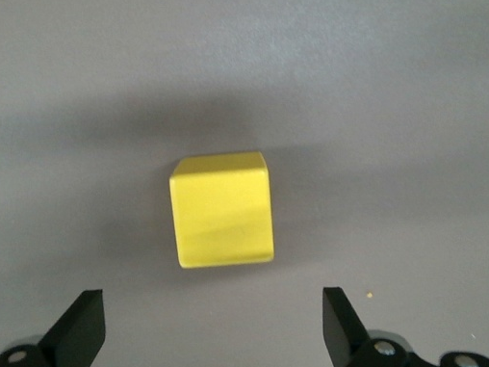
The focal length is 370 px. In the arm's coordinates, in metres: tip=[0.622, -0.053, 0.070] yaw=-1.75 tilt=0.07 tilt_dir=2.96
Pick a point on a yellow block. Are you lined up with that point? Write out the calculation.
Yellow block: at (219, 192)
Where the gripper would land: (216, 265)
Gap right in the image ~ 0.002 m
Gap up in the image ~ 0.038 m
Image right, in the arm's axes = (cos(yaw), sin(yaw)) = (cos(-1.75), sin(-1.75)) = (-0.178, -0.984)
Image up, in the arm's axes = (-sin(yaw), cos(yaw)) = (0.984, -0.178)
Move = gap right * image right + gap up * image up = 0.002 * (-0.178, -0.984) + 0.038 * (0.984, -0.178) = (0.037, -0.009) m
Target = tip + move = (0.622, -0.053) + (0.037, -0.009) = (0.659, -0.062) m
Length of the move = sqrt(0.037**2 + (-0.009)**2) = 0.038 m
Lined up (within 0.02 m)? 0.038 >= 0.02, so no
